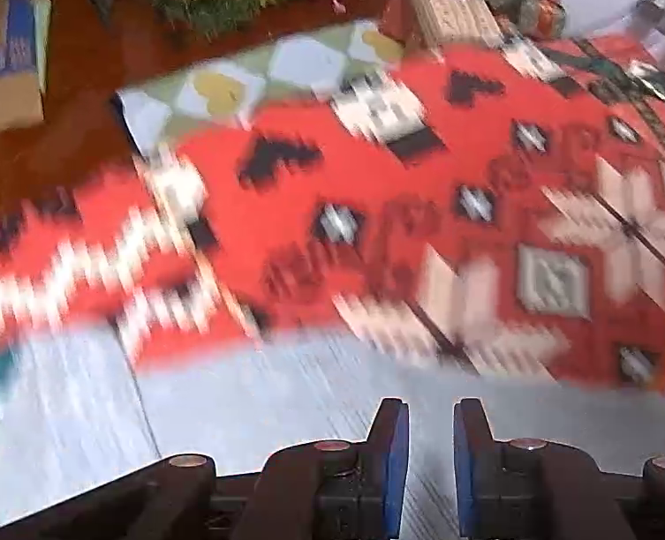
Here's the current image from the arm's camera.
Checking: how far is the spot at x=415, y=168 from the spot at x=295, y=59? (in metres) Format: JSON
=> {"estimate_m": 0.901}
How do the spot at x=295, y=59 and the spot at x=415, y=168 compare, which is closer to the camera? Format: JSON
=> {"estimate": "spot at x=415, y=168"}
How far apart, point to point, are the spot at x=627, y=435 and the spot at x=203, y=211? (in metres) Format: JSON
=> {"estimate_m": 0.197}
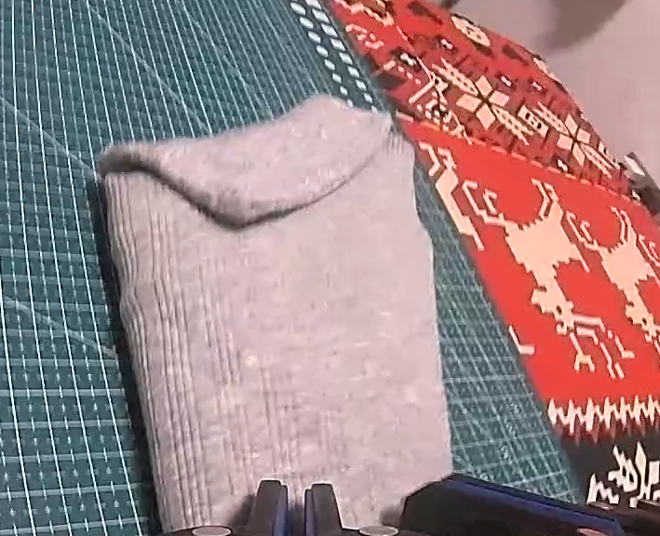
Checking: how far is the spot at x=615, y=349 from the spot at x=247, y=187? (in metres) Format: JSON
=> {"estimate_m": 0.285}
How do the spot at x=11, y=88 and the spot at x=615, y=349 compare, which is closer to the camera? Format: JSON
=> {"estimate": "spot at x=11, y=88"}
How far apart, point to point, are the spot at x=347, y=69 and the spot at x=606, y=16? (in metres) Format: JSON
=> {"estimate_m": 1.283}
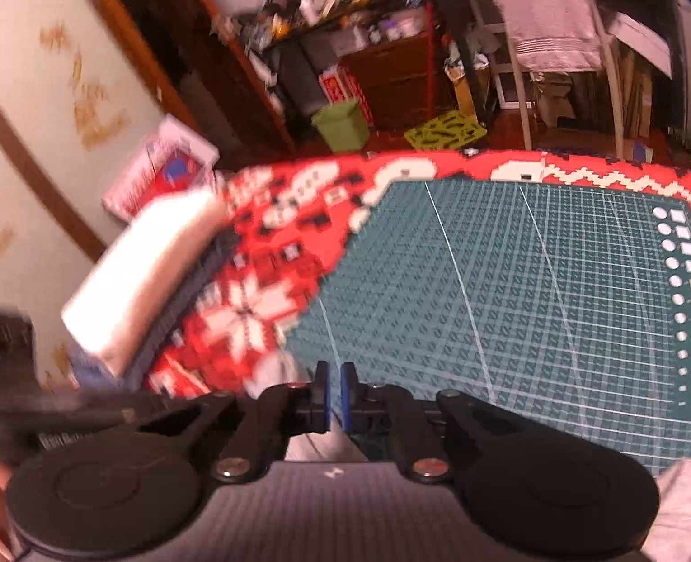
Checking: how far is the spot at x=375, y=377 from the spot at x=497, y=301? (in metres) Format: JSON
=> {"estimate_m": 0.089}
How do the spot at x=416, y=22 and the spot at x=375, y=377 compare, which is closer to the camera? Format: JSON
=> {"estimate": "spot at x=375, y=377"}
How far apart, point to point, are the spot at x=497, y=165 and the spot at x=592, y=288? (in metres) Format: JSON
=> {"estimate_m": 0.170}
